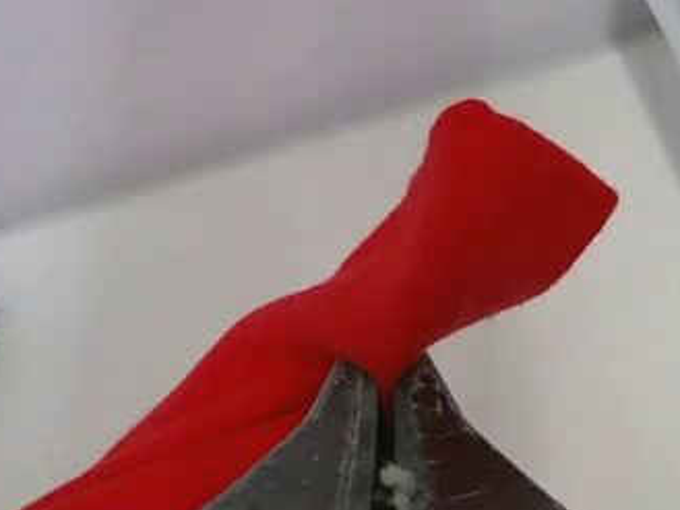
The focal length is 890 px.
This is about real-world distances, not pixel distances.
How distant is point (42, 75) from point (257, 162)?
0.578 feet

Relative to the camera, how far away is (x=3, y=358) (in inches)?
29.04

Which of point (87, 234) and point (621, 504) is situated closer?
point (621, 504)

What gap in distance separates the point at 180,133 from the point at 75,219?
0.14 metres

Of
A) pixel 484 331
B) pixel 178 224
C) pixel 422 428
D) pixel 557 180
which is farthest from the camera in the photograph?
pixel 178 224

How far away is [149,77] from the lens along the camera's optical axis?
0.69 metres

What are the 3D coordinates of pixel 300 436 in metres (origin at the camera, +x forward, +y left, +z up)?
(0.102, 0.004, -0.021)

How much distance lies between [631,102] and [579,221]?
0.50 m

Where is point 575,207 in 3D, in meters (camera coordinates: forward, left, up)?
(0.145, -0.039, 0.008)

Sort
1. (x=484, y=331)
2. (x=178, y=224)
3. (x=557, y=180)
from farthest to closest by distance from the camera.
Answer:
(x=178, y=224) → (x=484, y=331) → (x=557, y=180)

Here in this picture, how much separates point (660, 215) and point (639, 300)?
6.2cm

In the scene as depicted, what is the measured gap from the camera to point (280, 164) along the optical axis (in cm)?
72.8

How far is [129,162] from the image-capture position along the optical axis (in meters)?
0.76

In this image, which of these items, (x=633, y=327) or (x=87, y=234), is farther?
(x=87, y=234)

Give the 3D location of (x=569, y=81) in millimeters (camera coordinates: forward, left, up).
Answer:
(648, -170, 128)

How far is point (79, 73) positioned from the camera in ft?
2.25

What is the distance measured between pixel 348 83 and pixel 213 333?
0.22 meters

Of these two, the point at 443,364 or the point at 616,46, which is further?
the point at 616,46

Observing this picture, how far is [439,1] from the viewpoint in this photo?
63.2 centimetres

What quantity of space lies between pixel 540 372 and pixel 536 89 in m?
0.23

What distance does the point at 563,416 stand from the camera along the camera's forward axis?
507 mm

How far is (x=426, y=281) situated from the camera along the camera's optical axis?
0.13 m

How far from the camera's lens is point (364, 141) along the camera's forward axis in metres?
0.70
